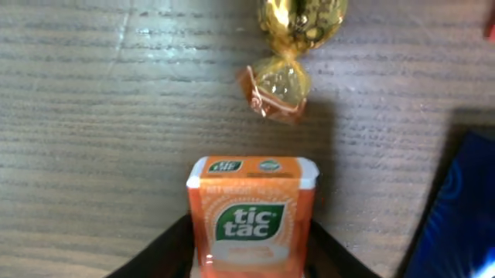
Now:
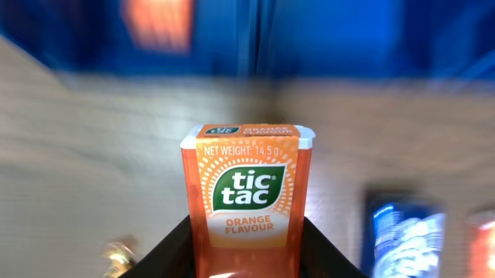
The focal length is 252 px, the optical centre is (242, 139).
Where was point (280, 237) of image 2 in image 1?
moved
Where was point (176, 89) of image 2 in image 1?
out of view
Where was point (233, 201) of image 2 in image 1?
moved
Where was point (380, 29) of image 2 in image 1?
out of view
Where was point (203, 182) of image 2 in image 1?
moved
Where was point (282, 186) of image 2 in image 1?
moved
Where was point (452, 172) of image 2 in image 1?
out of view
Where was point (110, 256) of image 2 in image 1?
out of view
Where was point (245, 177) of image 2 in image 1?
moved
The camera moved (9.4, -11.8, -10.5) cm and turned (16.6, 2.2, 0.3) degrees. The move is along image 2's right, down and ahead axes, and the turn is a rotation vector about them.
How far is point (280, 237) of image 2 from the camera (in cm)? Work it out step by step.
In image 1: it moved, so can't triangulate
Depth by eye ≈ 7.5 cm
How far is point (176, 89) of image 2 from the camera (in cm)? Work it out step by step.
In image 1: out of view, so can't triangulate
Depth by eye ≈ 16.7 cm
